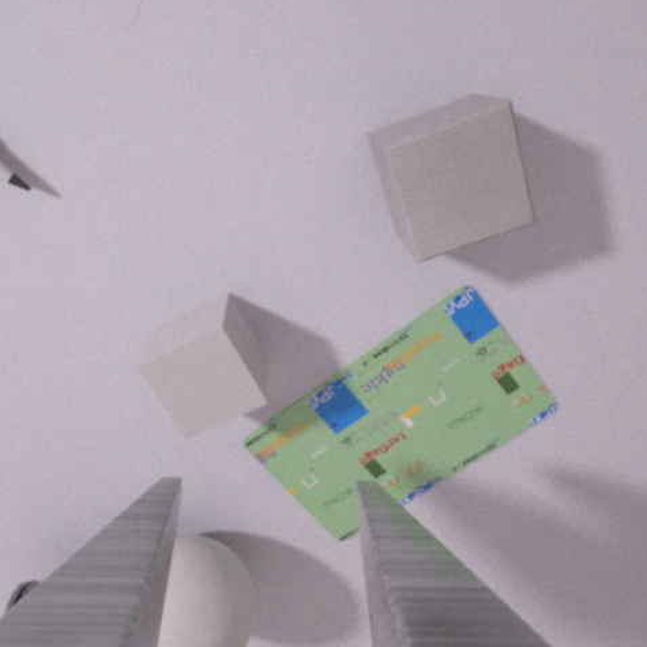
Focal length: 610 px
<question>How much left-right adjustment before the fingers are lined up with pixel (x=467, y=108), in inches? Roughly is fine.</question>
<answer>Right 2 inches</answer>
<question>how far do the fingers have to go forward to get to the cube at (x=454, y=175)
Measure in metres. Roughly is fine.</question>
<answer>0.03 metres</answer>
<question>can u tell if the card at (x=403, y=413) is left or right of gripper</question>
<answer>Right</answer>
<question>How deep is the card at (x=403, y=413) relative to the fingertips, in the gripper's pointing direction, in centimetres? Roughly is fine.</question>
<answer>5 centimetres</answer>
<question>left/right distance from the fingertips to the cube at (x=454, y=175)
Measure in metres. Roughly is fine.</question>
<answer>Right 0.04 metres</answer>
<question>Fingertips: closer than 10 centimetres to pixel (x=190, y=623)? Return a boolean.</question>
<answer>True</answer>
